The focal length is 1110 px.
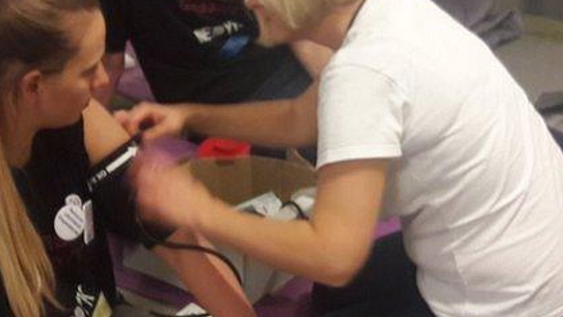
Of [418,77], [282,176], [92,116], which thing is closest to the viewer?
[418,77]

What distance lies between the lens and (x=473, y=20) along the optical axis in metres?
2.53

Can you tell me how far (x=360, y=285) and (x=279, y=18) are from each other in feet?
1.82

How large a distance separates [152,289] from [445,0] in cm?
96

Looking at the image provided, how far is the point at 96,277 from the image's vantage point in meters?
1.46

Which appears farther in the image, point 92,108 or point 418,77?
point 92,108

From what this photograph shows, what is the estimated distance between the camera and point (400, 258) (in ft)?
5.19

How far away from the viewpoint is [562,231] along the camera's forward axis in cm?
136

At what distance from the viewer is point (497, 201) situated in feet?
4.23

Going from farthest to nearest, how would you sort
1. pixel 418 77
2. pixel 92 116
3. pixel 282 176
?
1. pixel 282 176
2. pixel 92 116
3. pixel 418 77

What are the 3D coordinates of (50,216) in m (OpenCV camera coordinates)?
(-0.28, 0.07, 1.33)

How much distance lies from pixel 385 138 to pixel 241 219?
185mm

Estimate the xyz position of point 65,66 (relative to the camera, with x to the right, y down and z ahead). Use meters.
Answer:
(-0.24, -0.10, 1.22)

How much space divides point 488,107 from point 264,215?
57 cm

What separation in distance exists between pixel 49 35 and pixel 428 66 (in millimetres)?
409

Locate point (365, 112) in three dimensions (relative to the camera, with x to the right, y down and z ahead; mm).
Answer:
(88, -48, 1163)

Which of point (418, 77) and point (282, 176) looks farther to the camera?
point (282, 176)

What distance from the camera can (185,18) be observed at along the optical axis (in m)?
2.00

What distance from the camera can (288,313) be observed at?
1.81 m

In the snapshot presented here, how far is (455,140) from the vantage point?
1232 millimetres

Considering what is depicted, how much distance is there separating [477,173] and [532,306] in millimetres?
211

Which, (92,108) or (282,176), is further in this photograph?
(282,176)

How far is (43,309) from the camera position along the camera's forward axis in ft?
4.32
